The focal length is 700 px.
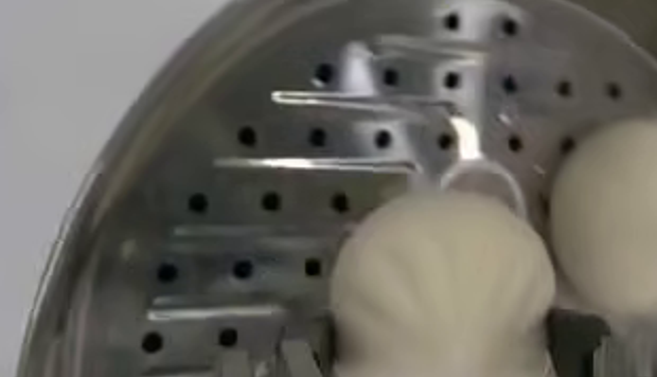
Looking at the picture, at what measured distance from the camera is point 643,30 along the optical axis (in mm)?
271

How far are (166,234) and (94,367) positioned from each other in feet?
0.15

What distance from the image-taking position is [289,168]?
0.25 m

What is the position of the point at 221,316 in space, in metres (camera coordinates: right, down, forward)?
(-0.035, 0.044, 0.245)

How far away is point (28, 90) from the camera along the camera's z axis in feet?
1.22

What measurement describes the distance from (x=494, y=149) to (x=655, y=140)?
61 millimetres

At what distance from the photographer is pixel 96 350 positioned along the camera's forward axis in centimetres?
23.0

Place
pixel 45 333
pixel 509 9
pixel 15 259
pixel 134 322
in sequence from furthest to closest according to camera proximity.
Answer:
1. pixel 15 259
2. pixel 509 9
3. pixel 134 322
4. pixel 45 333

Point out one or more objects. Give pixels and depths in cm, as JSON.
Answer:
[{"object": "neighbour", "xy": [641, 214], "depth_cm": 24.8}]

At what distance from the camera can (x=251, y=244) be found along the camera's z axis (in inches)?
9.74

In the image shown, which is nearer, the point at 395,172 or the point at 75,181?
the point at 395,172

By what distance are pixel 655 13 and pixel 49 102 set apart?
293mm

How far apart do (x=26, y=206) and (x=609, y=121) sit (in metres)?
0.29

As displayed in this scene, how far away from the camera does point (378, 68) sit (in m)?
0.26

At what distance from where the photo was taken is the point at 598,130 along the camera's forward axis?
0.910 feet

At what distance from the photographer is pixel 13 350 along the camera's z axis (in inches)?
14.63

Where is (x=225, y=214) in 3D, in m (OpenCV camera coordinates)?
(-0.034, 0.009, 0.245)

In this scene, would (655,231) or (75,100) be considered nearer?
(655,231)
